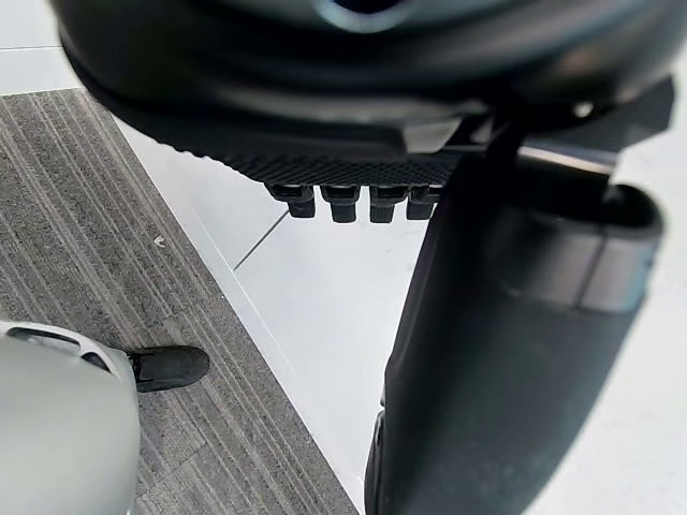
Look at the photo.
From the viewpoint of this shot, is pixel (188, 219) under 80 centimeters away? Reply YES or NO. YES.
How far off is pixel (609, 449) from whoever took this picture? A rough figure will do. It's about 23 centimeters away.
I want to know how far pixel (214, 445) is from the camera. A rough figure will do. It's 55 centimeters away.
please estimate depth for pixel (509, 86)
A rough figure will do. I'd estimate 4 centimeters.
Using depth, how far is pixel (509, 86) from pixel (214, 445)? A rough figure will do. Around 65 centimeters.
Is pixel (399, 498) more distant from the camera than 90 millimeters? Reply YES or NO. NO.
